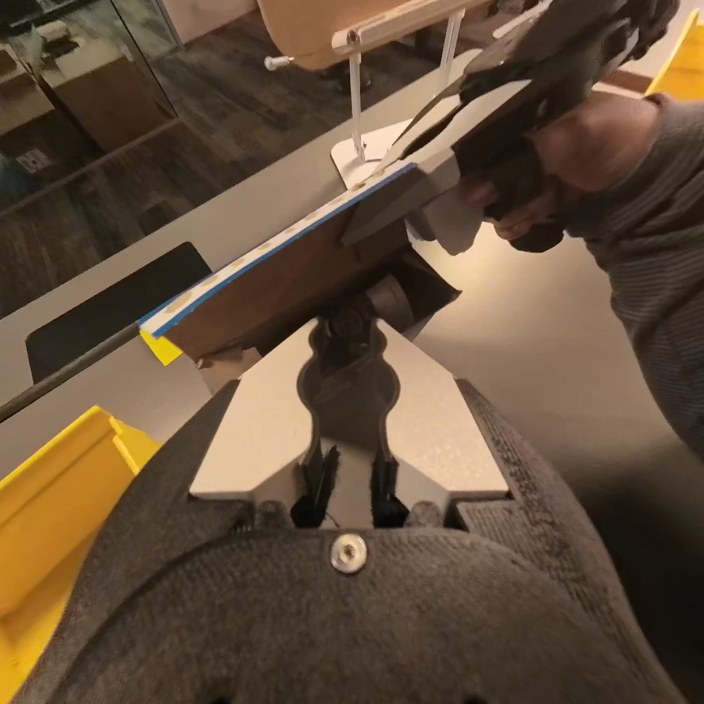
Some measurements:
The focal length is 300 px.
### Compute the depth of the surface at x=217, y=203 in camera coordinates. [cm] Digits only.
48.5

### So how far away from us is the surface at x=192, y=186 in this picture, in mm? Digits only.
1697

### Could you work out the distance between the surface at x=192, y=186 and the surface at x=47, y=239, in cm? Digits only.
87.8

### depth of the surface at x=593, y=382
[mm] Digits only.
281

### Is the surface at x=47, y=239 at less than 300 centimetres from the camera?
Yes

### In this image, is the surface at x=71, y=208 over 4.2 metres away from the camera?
No

